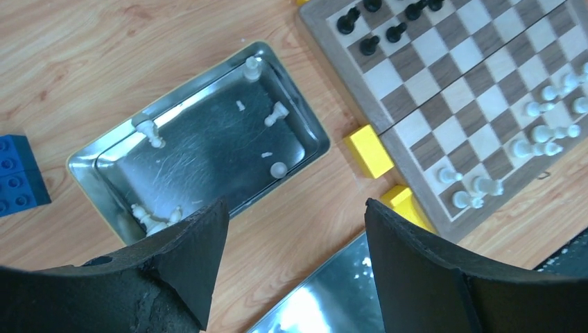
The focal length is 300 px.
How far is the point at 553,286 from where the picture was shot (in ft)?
0.142

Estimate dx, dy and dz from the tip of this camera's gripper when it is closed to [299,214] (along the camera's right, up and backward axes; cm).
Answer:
(0.2, -2.9, -16.2)

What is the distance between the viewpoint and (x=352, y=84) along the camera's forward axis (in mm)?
290

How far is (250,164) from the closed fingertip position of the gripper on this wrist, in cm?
16.0

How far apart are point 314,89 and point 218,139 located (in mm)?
110

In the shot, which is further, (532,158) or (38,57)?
(532,158)

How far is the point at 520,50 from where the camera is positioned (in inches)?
12.61

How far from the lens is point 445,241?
9.4cm

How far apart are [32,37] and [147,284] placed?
1.038ft

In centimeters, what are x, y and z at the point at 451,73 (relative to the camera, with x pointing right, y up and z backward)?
(15.6, 9.9, -30.7)

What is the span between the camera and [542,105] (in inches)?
12.91

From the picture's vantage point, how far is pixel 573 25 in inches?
13.02

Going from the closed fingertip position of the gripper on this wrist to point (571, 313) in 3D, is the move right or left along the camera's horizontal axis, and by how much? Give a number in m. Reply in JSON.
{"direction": "right", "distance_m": 0.040}

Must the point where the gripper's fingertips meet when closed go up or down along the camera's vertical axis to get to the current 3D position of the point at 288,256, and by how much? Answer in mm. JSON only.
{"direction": "down", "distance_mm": 73}

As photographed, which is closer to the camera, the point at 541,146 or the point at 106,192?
the point at 106,192

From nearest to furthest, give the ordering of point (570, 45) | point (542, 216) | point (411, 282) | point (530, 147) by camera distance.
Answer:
point (411, 282), point (530, 147), point (570, 45), point (542, 216)

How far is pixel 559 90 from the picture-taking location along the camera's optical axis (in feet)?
1.081

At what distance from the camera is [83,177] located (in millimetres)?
242

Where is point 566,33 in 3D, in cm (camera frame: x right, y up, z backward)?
(29.7, 15.1, -33.0)

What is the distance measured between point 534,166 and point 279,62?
30.1cm

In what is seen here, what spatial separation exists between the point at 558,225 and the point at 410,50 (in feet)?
0.954

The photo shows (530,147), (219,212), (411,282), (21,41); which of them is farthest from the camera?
(530,147)

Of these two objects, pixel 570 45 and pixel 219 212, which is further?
pixel 570 45

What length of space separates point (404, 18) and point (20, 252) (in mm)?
423

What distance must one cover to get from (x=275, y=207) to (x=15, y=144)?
230 millimetres

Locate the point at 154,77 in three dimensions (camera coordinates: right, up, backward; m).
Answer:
(-0.138, 0.088, -0.283)

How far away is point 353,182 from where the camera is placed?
12.62 inches
